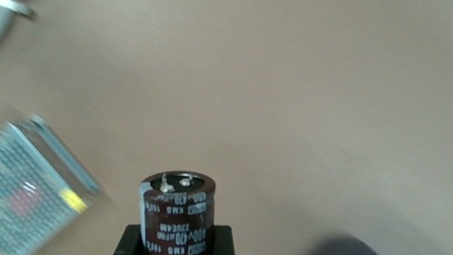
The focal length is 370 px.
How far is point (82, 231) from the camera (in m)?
0.378
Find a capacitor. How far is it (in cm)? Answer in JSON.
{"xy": [177, 199], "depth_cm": 13.4}
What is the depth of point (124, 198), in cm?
37.1
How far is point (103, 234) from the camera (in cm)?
37.7
